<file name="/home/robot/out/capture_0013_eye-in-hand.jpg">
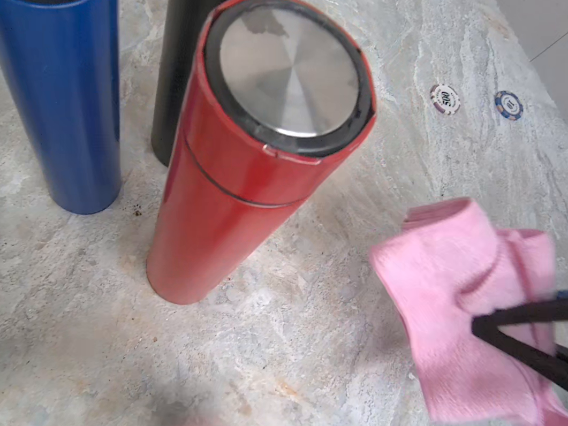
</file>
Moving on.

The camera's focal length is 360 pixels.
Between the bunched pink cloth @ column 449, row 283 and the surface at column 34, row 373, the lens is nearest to the surface at column 34, row 373.
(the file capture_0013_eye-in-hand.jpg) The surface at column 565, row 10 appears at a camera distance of 25.2 in.
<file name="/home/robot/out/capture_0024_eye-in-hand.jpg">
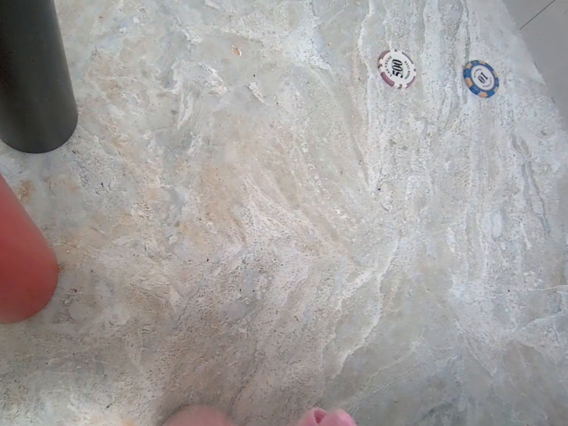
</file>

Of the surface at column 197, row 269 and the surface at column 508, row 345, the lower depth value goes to the surface at column 197, row 269.
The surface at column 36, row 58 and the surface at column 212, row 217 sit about 6.0 in from each other.
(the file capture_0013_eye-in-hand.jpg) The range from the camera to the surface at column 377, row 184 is 17.0 in.
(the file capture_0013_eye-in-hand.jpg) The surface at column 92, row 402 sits 9.3 in from the camera.
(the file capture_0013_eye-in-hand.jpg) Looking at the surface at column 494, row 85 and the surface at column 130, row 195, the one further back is the surface at column 494, row 85.
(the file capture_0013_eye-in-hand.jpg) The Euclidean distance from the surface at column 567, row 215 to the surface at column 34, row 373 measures 24.2 in.
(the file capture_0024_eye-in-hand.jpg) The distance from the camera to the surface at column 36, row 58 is 7.3 in.
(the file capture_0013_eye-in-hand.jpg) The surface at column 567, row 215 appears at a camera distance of 21.1 in.
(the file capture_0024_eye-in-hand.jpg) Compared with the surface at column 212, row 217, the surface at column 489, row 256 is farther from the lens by 3.8 in.
